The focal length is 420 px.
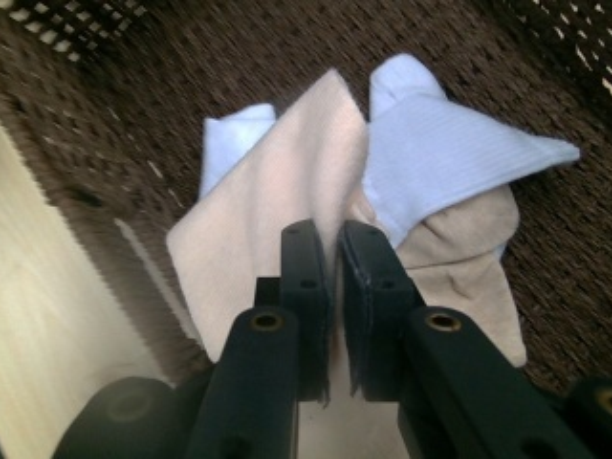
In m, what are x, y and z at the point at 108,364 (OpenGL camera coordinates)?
(-0.128, -0.087, -0.264)

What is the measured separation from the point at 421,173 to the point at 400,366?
6.18 inches

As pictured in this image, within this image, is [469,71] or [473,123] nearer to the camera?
[473,123]

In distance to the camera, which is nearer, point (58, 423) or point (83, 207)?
point (83, 207)

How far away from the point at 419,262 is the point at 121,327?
0.628 feet

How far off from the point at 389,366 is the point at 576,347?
0.203 m

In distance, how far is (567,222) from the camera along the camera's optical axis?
23.8 centimetres

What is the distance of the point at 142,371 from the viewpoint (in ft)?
0.854

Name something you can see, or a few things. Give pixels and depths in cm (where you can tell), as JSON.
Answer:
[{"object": "beige cloth", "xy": [289, 180]}, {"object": "white cloth", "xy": [450, 152], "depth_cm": 21.7}]

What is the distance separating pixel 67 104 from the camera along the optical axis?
0.220 m

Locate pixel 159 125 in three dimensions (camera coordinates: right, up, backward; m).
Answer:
(-0.100, 0.071, -0.279)

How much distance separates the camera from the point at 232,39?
0.282 metres

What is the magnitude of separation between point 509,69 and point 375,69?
0.080 metres

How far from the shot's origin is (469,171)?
0.211 meters

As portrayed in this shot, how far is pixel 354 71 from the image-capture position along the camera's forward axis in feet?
0.876

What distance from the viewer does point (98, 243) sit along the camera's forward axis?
0.157 meters

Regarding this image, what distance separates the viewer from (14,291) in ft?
0.919

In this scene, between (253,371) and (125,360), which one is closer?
(253,371)
